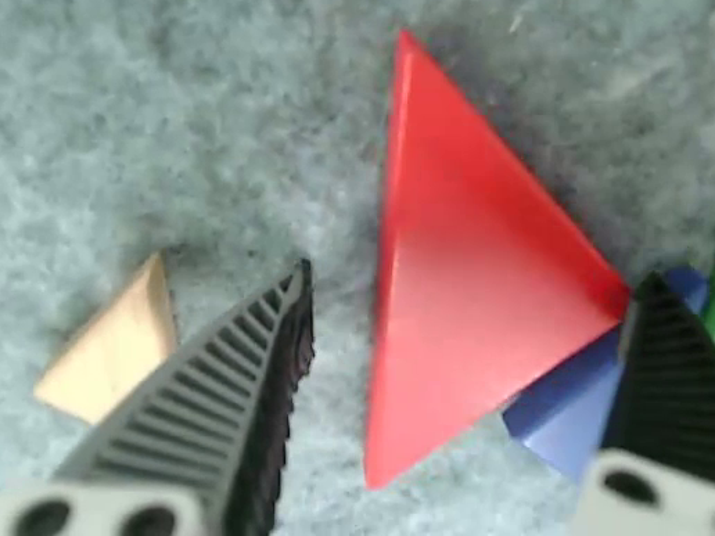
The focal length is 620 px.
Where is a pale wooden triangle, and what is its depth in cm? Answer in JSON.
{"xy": [111, 346], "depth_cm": 11.0}
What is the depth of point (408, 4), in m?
0.10
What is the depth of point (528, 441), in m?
0.13
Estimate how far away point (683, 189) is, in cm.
11.7
